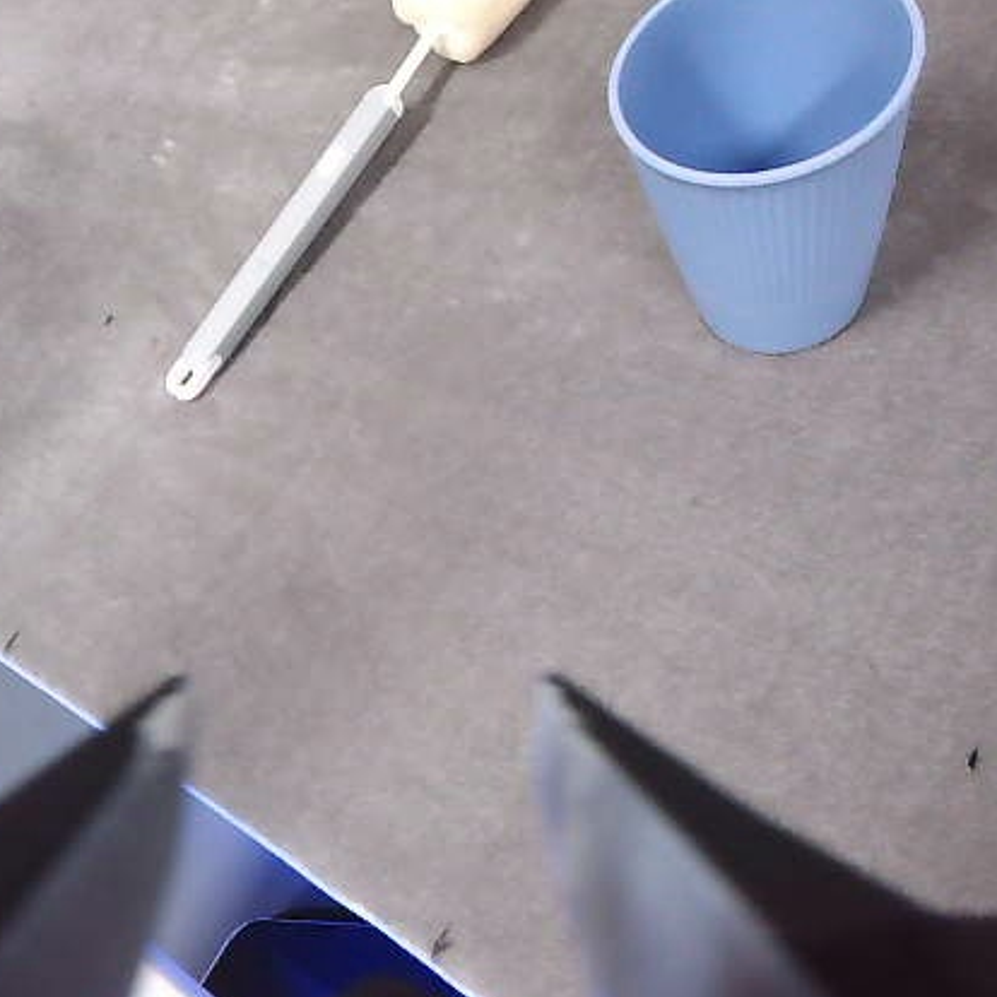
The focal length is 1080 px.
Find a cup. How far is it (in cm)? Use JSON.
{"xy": [776, 148], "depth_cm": 36.9}
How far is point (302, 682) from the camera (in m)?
0.392
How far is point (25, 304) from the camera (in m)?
0.538
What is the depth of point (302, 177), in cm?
50.3
